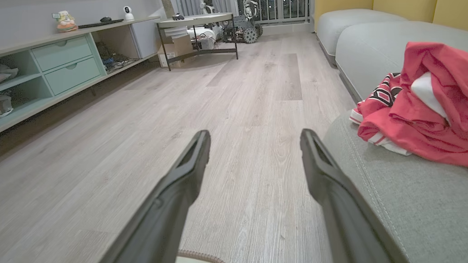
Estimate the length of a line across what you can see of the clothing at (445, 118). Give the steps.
True size ≈ 15.4 cm
Edges: (432, 160), (466, 52)
Apparent size = sqrt((466 - 432)^2 + (160 - 52)^2) = 113 px
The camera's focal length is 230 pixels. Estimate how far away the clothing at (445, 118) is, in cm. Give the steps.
Distance = focal length * true size / apparent size = 230 * 15.4 / 113 = 31.3 cm
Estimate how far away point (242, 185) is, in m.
0.813
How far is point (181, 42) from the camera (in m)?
2.436
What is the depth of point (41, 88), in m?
1.380
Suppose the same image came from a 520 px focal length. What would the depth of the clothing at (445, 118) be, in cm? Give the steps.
Distance = focal length * true size / apparent size = 520 * 15.4 / 113 = 70.9 cm
